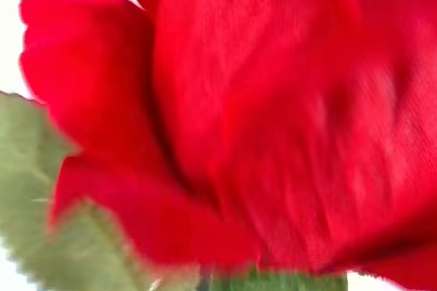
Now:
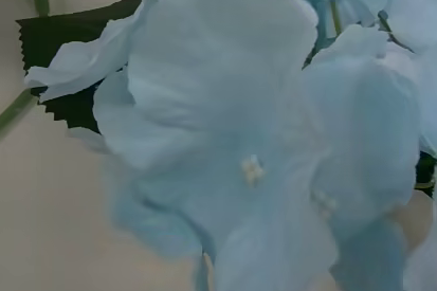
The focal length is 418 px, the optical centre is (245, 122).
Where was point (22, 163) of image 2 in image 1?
out of view
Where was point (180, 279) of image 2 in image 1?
out of view
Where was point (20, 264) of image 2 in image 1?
out of view
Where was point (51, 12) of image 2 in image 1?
out of view
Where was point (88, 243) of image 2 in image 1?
out of view
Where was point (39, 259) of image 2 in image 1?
out of view
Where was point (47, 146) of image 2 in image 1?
out of view
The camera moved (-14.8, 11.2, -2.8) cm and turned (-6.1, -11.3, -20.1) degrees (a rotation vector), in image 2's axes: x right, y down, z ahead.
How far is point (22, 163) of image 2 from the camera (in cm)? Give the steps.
In image 1: out of view, so can't triangulate
Estimated depth ≈ 21.2 cm
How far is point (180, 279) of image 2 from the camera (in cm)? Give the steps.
In image 1: out of view, so can't triangulate
Estimated depth ≈ 21.2 cm
